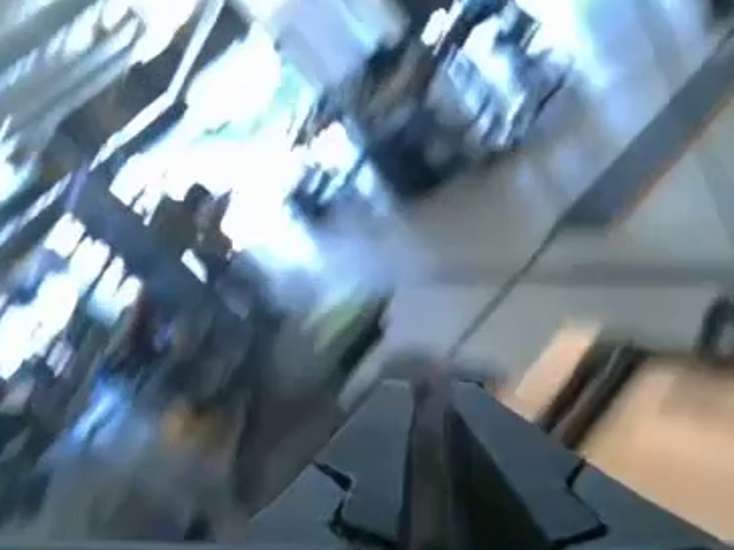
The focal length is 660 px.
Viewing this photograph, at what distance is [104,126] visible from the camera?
13.529ft

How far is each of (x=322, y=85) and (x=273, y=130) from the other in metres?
0.390

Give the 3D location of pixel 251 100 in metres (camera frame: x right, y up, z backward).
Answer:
(-0.683, 1.035, -3.927)

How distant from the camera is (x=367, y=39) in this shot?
12.533ft

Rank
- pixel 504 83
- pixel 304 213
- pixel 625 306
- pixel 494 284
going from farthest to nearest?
pixel 304 213 → pixel 504 83 → pixel 494 284 → pixel 625 306

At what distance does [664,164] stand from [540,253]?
0.696 meters

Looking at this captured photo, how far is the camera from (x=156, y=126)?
4.001 metres

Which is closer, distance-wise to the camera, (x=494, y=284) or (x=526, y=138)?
(x=494, y=284)

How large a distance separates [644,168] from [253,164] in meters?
2.183

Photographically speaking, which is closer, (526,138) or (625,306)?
(625,306)

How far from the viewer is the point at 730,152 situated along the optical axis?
110.76 inches

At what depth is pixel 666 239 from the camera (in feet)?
8.504

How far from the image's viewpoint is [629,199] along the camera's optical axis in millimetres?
3010

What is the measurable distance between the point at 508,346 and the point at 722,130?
1.448 meters

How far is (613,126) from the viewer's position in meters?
3.642

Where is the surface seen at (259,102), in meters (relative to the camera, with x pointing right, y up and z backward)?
(-0.635, 1.023, -3.926)

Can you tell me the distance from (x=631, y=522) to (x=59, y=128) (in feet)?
15.160

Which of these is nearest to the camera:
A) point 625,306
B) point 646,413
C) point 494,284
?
point 646,413

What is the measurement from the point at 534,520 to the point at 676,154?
3.370m

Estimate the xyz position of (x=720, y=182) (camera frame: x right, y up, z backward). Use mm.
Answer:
(1461, 378, -2689)

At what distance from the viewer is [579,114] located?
3.785 metres

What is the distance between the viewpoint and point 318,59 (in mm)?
3862

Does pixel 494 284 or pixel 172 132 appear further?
pixel 172 132
